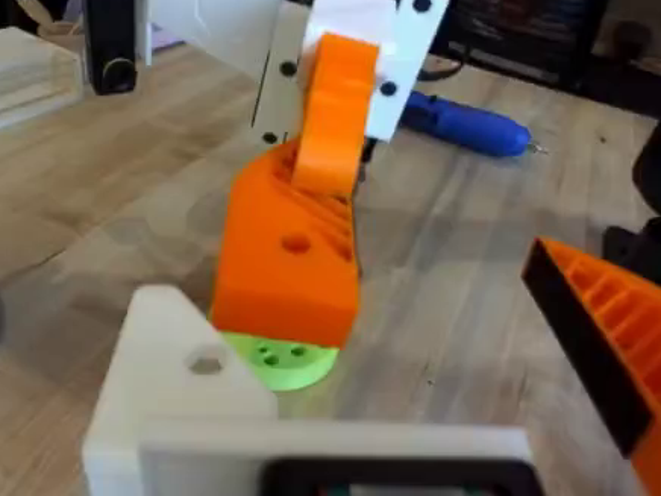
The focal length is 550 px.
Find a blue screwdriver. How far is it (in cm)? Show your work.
Location: (482, 131)
Edges: (469, 147), (482, 110)
Size in pixels = sqrt((482 - 469)^2 + (147 - 110)^2) = 39 px
Physical size ≈ 4.6 cm
Depth = focal length * physical size / size in pixels = 550 * 4.6 / 39 = 64.9 cm
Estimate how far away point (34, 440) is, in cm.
30.3
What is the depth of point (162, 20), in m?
0.305
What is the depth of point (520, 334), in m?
0.418
